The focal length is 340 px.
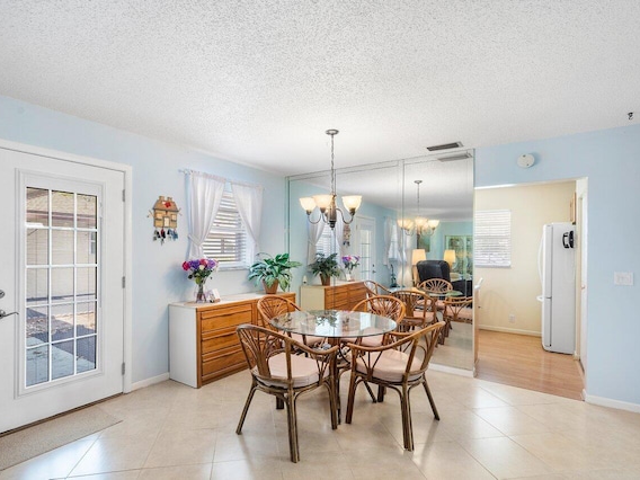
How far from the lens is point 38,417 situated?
268cm

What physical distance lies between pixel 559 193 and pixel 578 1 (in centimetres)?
454

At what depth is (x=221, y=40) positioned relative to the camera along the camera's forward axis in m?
1.88

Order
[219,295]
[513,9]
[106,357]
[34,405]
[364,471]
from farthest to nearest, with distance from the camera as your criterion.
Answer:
[219,295] > [106,357] > [34,405] > [364,471] > [513,9]

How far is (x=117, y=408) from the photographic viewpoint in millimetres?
2974

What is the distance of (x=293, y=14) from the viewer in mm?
1684

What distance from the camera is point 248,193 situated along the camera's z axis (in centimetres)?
462

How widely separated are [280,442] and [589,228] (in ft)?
11.0

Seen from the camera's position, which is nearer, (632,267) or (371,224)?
(632,267)

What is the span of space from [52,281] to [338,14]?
9.67 ft

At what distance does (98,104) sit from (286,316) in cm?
240

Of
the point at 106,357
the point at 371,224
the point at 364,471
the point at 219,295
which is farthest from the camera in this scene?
the point at 371,224

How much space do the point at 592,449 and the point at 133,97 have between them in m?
4.20

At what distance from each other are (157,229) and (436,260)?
319 cm

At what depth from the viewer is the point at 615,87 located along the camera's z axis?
8.14 feet

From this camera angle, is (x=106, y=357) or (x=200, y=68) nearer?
(x=200, y=68)

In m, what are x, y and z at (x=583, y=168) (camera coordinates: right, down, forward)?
(2.53, -0.69, 3.40)

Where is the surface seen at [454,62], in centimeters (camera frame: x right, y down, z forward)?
(82, -109, 214)

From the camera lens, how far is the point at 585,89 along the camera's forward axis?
8.25ft

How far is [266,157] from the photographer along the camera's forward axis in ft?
14.0

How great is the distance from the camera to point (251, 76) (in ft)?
7.48

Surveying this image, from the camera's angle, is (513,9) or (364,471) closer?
(513,9)

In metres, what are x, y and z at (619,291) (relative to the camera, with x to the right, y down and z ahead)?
(2.72, 0.47, 3.22)
